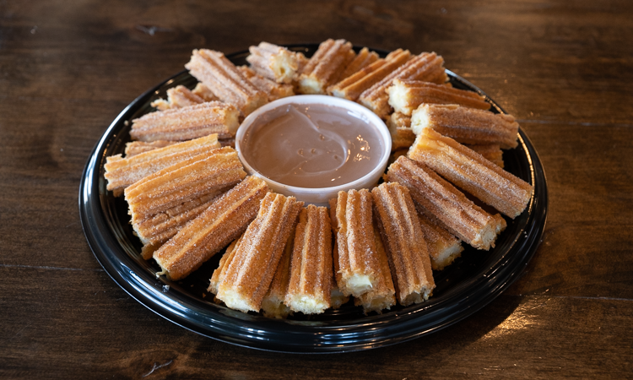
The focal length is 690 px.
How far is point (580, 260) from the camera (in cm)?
53.1
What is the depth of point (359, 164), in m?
0.549
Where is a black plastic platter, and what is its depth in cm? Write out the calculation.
Position in the image: (302, 328)
Edge pixels: (89, 243), (518, 274)
Apparent span = √((518 - 89)² + (274 - 243)²) = 430 px
Real span ≈ 29.9 cm
Depth = focal length × real span / apparent span = 690 × 29.9 / 430 = 48.0 cm
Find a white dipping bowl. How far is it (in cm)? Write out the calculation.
Position in the image: (320, 192)
Edge pixels: (235, 144), (389, 153)
Apparent span = √((389 - 235)² + (153 - 144)²) = 154 px
Real span ≈ 12.0 cm
Depth = focal length × real span / apparent span = 690 × 12.0 / 154 = 53.8 cm
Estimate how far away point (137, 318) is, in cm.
48.1
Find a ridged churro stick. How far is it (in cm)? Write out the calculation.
Position in the image: (472, 172)
Edge pixels: (416, 139), (527, 204)
Apparent span = √((527 - 416)² + (204 - 139)²) = 129 px
Real span ≈ 9.7 cm
Depth = focal length × real span / apparent span = 690 × 9.7 / 129 = 51.9 cm
